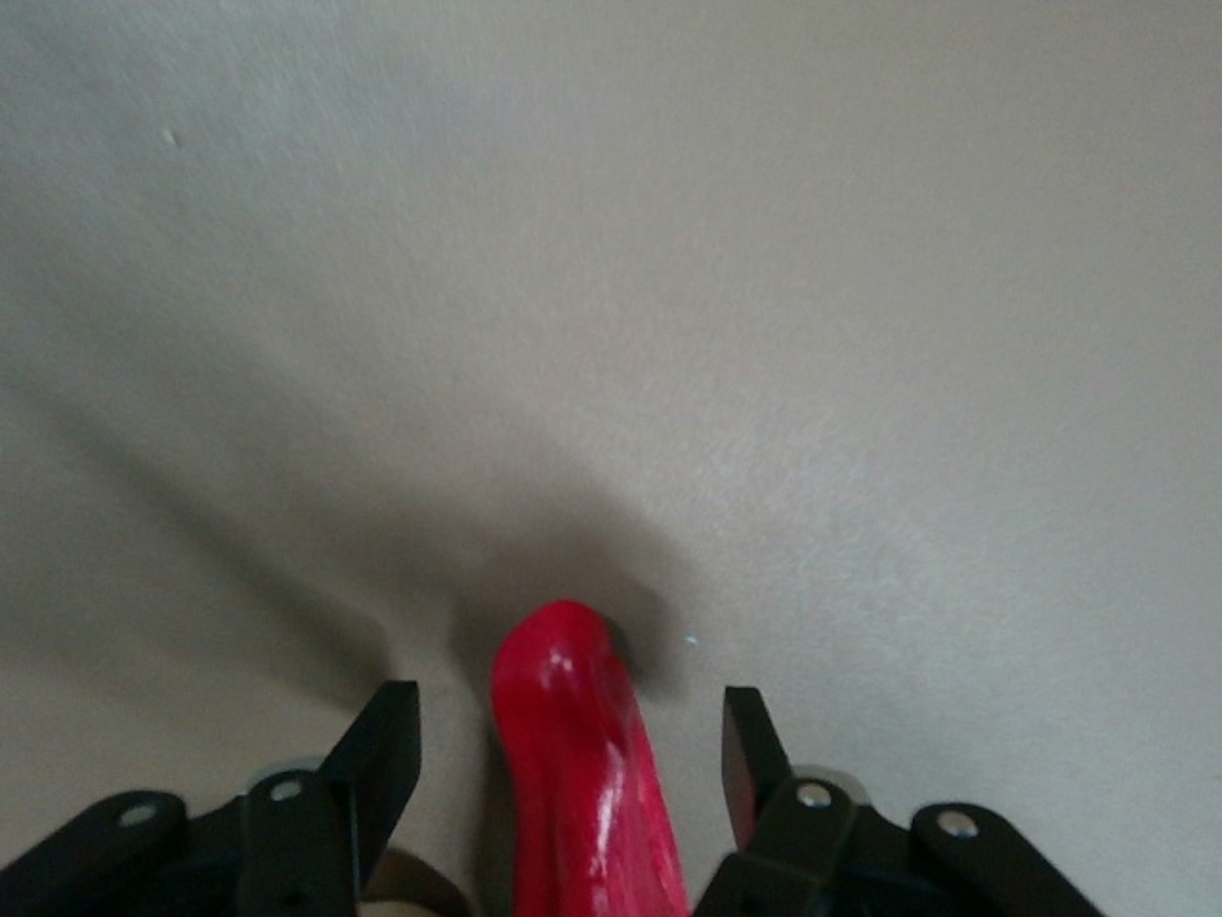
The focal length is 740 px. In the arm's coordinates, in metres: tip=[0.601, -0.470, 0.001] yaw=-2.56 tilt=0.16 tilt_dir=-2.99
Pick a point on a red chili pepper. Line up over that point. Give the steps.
Red chili pepper: pixel (596, 854)
Spot straight below the gripper: (570, 746)
Gap right in the image ≈ 0.002 m
Gap up in the image ≈ -0.007 m
Image right, in the arm's axes = (cos(yaw), sin(yaw)) = (cos(-2.56), sin(-2.56)) = (-0.836, -0.549)
Image up, in the arm's axes = (-sin(yaw), cos(yaw)) = (0.549, -0.836)
Move = gap right × image right + gap up × image up = 0.002 × (-0.836, -0.549) + (-0.007) × (0.549, -0.836) = (-0.006, 0.005) m
Goal = tip + move = (0.601, -0.470) + (-0.006, 0.005) = (0.595, -0.465) m
Distance to move = √((-0.006)² + 0.005²) = 0.008 m
Lined up before the move (within 0.02 m)? 0.008 < 0.02, so yes
